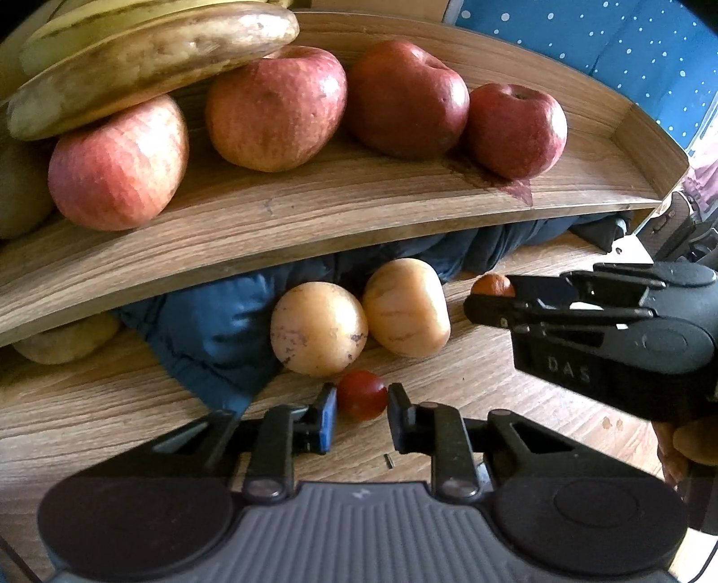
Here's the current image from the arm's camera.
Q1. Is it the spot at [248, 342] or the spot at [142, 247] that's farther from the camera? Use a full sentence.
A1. Comparing how far the spot at [248, 342] and the spot at [142, 247] are from the camera, the farther is the spot at [248, 342].

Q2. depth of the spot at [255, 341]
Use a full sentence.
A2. From the viewpoint of this photo, the spot at [255, 341] is 158mm away.

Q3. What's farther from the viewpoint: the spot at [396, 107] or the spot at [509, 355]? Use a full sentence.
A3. For the spot at [396, 107] versus the spot at [509, 355], the deeper object is the spot at [509, 355].

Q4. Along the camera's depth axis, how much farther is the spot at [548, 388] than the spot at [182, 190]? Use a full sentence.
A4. Seen from the camera, the spot at [548, 388] lies further off than the spot at [182, 190] by about 63mm.

